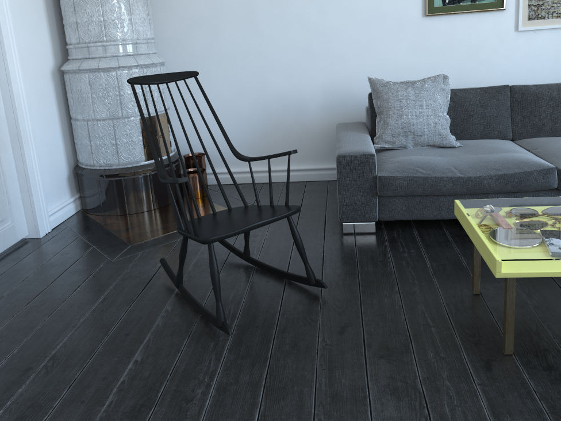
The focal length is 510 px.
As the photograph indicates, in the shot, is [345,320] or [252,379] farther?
[345,320]

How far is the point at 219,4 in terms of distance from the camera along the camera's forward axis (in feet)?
12.1

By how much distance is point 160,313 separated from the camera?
7.53 feet

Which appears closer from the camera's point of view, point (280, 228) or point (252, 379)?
point (252, 379)

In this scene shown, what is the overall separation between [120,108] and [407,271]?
2144 millimetres

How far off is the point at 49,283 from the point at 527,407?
2.21 m

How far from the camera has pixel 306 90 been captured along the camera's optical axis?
3833 mm

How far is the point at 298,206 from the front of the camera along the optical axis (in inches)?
90.1

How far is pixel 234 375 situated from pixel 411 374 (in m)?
0.61

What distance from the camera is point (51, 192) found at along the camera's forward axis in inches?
135

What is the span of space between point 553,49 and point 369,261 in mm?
2272

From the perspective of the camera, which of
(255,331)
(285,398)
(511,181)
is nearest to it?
(285,398)

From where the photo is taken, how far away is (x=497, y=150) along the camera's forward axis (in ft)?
9.91

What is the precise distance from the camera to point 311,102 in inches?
152

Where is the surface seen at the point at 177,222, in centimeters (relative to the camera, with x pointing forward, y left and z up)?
(232, 47, -5)

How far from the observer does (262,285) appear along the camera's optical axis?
8.08 feet

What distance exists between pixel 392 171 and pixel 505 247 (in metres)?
8.59

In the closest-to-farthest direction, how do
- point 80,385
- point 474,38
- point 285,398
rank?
1. point 285,398
2. point 80,385
3. point 474,38

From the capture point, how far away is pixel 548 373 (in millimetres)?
1744

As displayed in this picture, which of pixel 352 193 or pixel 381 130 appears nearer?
pixel 352 193

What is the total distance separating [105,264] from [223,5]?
2.09 meters

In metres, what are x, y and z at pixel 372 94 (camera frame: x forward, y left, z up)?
(3.30, -0.61, 0.77)

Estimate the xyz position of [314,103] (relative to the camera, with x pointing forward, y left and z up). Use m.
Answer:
(3.86, -0.26, 0.83)
